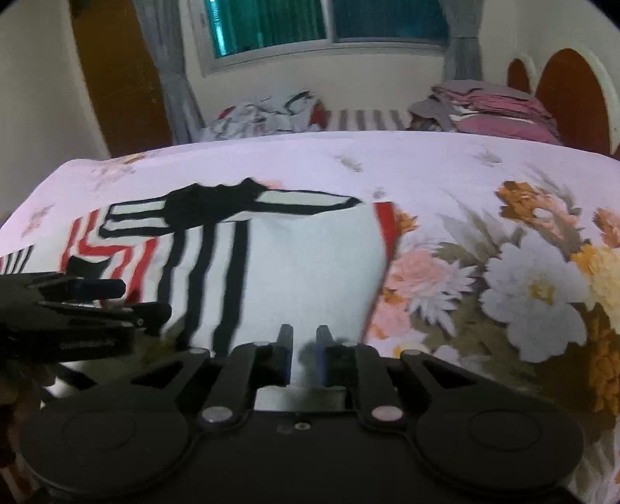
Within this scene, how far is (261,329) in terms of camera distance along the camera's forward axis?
20.5 cm

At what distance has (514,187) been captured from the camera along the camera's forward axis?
303mm

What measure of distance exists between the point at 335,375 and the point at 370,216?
203mm

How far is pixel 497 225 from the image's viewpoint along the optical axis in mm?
258

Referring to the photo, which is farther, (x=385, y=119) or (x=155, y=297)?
(x=385, y=119)

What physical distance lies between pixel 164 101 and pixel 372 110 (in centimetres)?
147.8

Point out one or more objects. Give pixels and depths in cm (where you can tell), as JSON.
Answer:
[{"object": "pale floral sheet", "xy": [484, 186], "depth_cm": 31.3}, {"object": "arched brown headboard", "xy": [573, 92]}, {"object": "brown door", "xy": [119, 78], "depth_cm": 154.7}, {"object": "teal window", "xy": [325, 23]}]

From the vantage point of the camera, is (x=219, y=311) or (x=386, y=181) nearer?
(x=219, y=311)

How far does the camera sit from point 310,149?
1.434ft

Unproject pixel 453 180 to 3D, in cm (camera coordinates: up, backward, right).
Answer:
(11.0, -33.0, 19.3)

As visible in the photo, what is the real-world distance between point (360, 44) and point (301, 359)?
1837 millimetres

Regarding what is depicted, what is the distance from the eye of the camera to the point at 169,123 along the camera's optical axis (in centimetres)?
167.2

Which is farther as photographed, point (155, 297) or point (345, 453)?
point (155, 297)

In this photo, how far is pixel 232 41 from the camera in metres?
1.435

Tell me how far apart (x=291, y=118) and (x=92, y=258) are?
1204 mm

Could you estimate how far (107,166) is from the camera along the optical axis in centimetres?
57.3

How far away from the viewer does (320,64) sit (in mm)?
1445

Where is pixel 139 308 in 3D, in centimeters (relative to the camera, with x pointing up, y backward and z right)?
(-3.3, -18.5, -12.4)
